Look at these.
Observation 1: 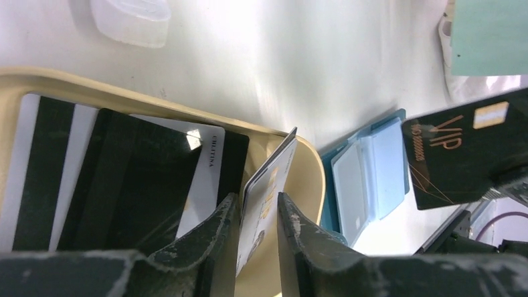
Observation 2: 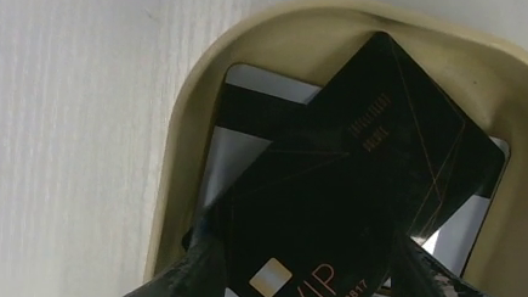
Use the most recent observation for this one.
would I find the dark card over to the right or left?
Right
